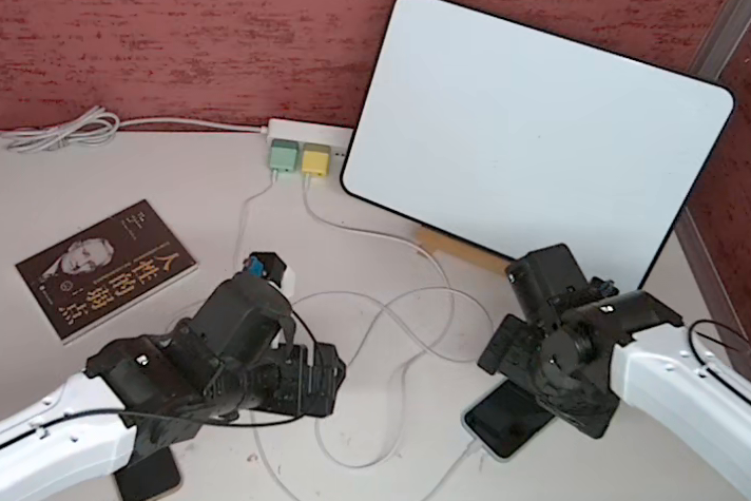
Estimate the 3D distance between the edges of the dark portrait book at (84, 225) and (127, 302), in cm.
14.5
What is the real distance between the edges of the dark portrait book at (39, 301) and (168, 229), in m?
0.20
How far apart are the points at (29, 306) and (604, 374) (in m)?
0.72
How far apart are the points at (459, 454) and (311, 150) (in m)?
0.50
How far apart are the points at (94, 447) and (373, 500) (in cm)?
47.2
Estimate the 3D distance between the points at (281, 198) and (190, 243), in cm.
16.1
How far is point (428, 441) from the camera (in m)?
0.91
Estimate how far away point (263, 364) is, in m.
0.68
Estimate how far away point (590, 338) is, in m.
0.62
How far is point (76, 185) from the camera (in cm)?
119.0
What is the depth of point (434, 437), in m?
0.92
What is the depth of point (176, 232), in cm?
111.1
